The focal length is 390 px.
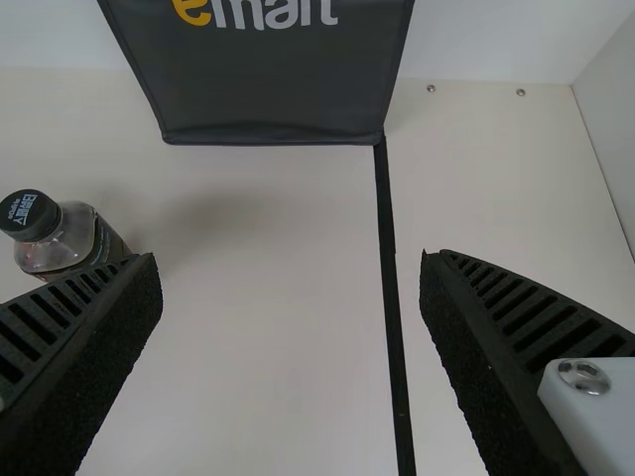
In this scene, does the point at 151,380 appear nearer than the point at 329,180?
Yes

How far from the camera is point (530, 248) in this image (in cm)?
48.5

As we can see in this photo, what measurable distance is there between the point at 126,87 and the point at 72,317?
0.583 m

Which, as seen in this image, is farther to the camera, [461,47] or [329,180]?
[461,47]

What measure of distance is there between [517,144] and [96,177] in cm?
57.6

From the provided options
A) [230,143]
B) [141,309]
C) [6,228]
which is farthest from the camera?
[230,143]

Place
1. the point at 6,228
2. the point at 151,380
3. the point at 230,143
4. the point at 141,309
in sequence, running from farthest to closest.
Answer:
the point at 230,143 > the point at 151,380 > the point at 6,228 > the point at 141,309

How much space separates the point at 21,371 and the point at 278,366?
1.185 feet

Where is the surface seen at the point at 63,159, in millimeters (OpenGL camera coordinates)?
(-336, 103, -509)

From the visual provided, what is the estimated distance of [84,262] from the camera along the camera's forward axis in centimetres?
33.4

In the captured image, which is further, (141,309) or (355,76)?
(355,76)

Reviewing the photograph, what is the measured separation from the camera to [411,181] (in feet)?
1.698

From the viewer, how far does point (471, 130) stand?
1.835 ft

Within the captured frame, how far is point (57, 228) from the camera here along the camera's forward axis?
31.0 centimetres

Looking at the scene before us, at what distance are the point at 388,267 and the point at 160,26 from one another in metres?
0.347

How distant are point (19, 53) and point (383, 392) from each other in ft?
2.200

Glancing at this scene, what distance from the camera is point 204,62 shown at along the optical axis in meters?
0.403

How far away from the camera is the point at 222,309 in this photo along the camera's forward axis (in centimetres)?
43.4

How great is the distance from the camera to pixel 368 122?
1.658ft

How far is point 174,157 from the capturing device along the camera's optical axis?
51.7 cm

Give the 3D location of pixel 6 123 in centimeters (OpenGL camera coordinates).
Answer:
(-42.8, 15.7, -52.9)

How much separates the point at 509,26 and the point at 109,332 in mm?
609

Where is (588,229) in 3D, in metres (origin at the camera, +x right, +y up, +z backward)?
(0.352, 0.010, -0.502)
